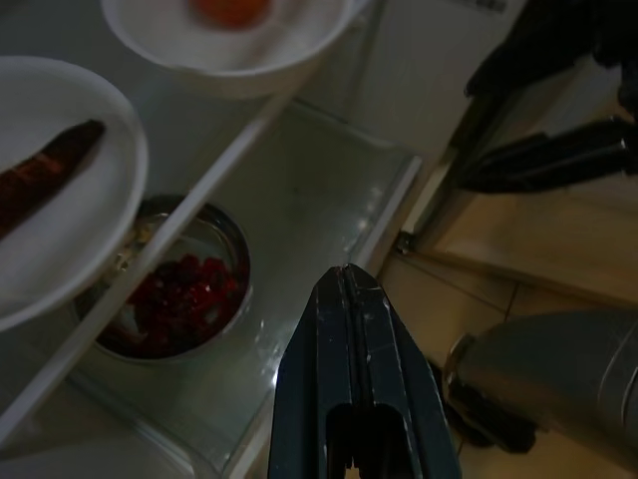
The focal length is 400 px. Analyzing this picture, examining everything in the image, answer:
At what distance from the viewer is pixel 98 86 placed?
23.4 centimetres

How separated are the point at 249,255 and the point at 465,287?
55.1cm

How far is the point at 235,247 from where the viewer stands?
43.6cm

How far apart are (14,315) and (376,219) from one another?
0.406 metres

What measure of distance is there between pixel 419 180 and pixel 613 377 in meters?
0.359

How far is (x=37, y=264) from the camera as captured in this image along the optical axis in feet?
0.735

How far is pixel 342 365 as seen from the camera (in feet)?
0.231

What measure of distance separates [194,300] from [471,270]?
0.596 meters

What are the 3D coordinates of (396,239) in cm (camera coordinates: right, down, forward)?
(15.6, -0.2, 81.9)

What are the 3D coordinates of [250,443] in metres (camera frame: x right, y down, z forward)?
(-0.070, 0.207, 0.403)

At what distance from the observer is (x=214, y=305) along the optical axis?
1.440 ft

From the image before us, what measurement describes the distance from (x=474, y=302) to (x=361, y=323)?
804 millimetres

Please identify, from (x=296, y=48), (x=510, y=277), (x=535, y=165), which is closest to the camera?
(x=535, y=165)

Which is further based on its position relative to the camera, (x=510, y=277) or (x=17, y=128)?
(x=510, y=277)

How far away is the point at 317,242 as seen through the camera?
1.773ft

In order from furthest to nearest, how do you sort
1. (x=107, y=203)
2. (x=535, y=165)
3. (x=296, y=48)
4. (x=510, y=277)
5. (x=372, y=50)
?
(x=510, y=277) > (x=372, y=50) > (x=296, y=48) > (x=107, y=203) > (x=535, y=165)

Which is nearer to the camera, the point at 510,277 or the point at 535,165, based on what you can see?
the point at 535,165

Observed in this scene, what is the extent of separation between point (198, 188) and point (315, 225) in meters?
0.299

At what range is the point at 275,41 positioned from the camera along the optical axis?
0.930 feet

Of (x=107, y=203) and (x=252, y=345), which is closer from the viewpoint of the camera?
(x=107, y=203)

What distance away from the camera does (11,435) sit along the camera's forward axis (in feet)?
0.689

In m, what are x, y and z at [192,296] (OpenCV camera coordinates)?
(-0.141, 0.063, 0.443)

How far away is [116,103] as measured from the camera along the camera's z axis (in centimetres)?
23.1
